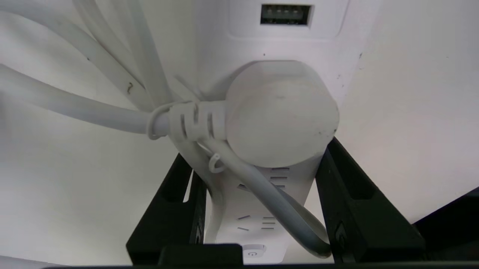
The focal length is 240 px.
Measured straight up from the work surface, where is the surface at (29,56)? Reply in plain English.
It's 0.0 centimetres up.
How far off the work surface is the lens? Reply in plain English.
The camera is at 11.4 centimetres.
